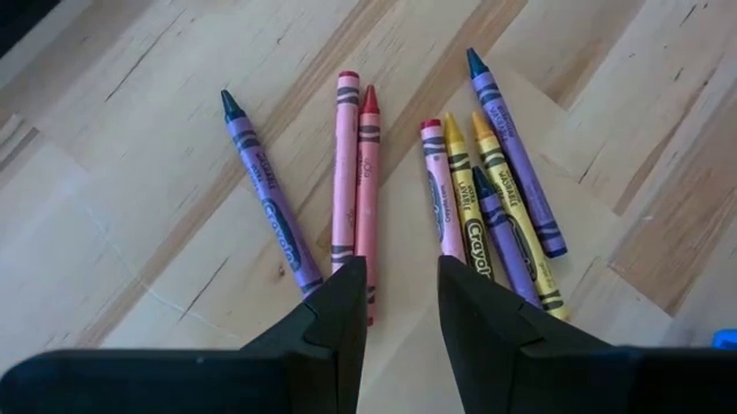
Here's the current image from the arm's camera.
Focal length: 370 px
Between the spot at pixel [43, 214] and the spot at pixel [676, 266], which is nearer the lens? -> The spot at pixel [43, 214].
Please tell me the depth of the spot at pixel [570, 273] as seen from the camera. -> 15.5 centimetres.
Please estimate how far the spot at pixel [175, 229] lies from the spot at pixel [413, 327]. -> 9.8 centimetres.
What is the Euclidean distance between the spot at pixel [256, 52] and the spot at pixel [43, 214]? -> 9.8 centimetres.
